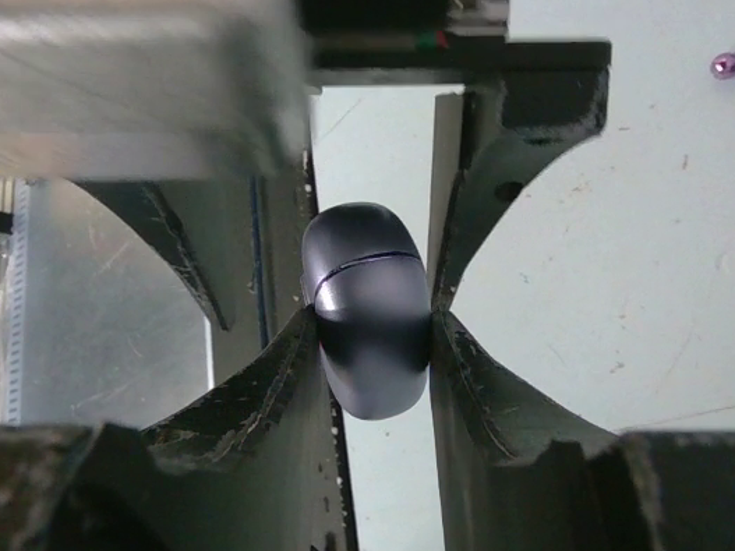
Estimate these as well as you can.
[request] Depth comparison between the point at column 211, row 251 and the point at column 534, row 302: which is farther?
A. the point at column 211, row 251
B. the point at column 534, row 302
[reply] B. the point at column 534, row 302
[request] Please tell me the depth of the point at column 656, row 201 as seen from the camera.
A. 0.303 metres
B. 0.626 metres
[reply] A. 0.303 metres
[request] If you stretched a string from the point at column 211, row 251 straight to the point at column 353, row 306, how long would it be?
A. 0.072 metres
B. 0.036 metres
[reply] A. 0.072 metres
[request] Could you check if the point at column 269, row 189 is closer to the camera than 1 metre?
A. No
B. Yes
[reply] B. Yes
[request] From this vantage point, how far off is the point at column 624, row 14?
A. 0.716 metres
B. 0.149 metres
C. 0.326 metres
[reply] C. 0.326 metres
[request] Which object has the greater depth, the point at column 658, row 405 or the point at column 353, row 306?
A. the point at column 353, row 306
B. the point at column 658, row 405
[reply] B. the point at column 658, row 405
